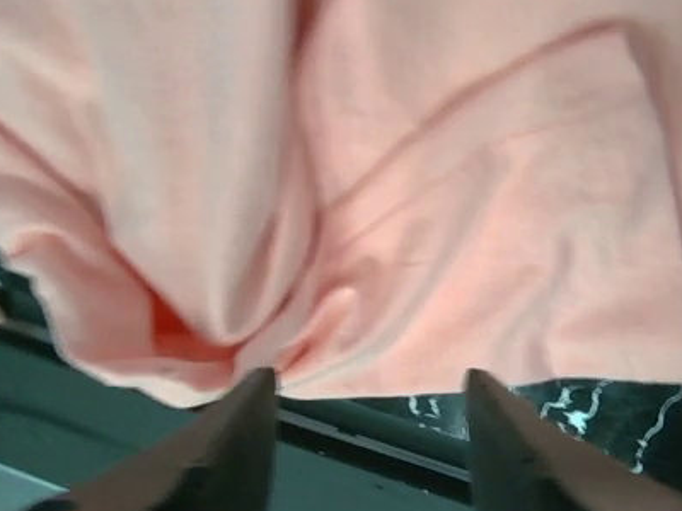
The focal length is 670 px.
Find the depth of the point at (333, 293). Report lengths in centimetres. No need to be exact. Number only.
26
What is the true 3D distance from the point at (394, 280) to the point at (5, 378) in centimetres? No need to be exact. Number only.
28
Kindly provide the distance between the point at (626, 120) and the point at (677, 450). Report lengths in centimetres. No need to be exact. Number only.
15
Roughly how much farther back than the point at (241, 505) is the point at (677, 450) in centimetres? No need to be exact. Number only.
16
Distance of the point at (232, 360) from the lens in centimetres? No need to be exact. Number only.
26
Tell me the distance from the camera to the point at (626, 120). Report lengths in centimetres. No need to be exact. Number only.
20
